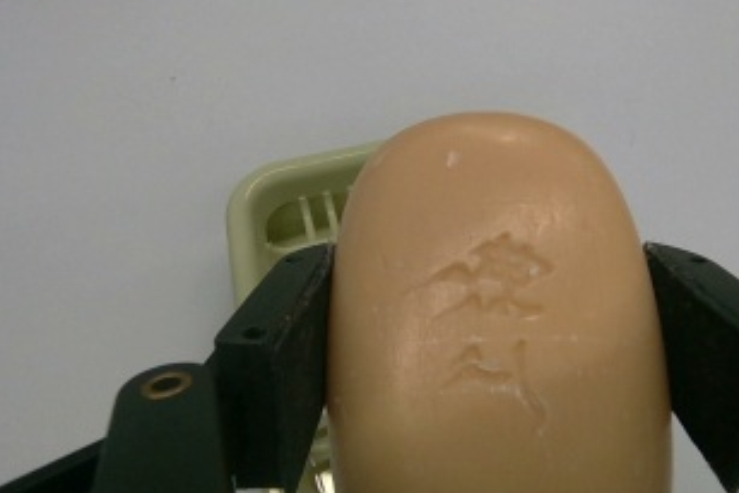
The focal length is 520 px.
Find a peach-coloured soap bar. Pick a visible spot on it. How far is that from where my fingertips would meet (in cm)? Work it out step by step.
Where the fingertips would meet: at (478, 285), depth ≈ 11.4 cm
Peach-coloured soap bar: at (499, 407), depth ≈ 7.0 cm
Ahead = object depth - fingertip depth = 7.0 - 11.4 = -4.4 cm
Right of the fingertips ≈ -0.1 cm
Down from the fingertips ≈ 1.4 cm
Total distance = sqrt(ahead^2 + right^2 + down^2) = sqrt((-4.4)^2 + (-0.1)^2 + 1.4^2) = 4.6 cm
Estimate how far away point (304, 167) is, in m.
0.18
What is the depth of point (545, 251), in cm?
7.9
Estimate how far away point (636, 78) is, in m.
0.25
